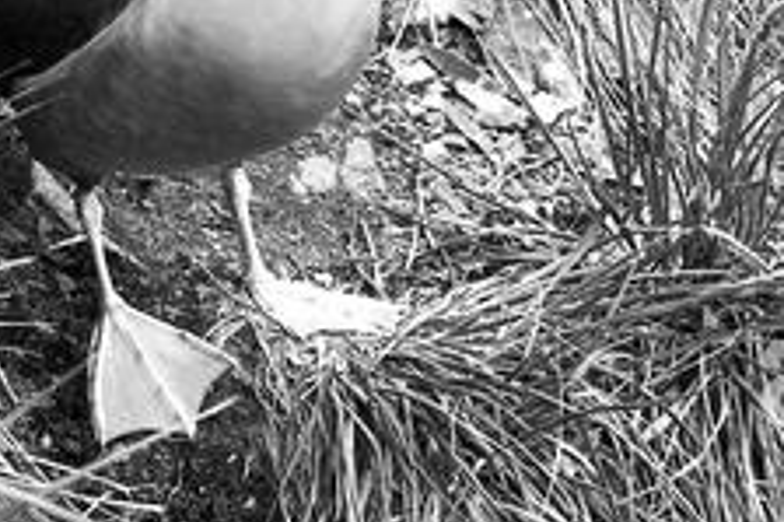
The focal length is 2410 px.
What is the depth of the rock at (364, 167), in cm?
406.2
